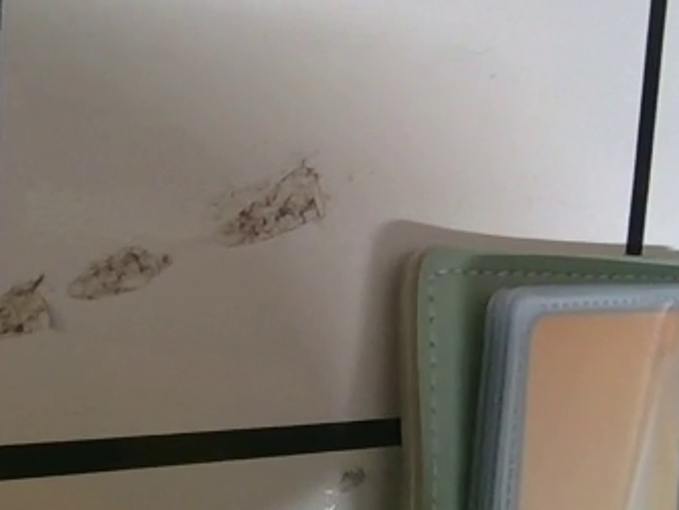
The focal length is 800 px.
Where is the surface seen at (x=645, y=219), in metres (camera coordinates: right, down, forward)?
(0.051, -0.006, 0.132)

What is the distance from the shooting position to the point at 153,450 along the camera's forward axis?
3.70 inches

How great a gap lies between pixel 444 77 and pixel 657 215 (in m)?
0.049

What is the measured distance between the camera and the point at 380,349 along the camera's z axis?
4.27 inches

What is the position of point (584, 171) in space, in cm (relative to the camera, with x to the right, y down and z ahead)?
(3.8, -1.3, 12.5)

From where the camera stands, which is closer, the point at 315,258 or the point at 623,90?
the point at 315,258

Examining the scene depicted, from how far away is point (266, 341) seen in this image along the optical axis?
100 millimetres

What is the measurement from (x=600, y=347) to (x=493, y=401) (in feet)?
0.067

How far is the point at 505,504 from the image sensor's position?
0.355ft

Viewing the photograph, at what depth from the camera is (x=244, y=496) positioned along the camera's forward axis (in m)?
0.100

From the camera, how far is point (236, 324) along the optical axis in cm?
9.8

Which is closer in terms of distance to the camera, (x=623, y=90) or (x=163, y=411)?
(x=163, y=411)

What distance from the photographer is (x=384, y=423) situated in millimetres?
110

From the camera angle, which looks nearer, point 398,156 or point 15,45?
point 15,45

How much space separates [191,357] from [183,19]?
0.128 feet

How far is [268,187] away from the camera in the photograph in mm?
99

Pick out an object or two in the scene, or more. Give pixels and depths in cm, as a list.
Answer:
- tan card (611, 432): 11.8 cm
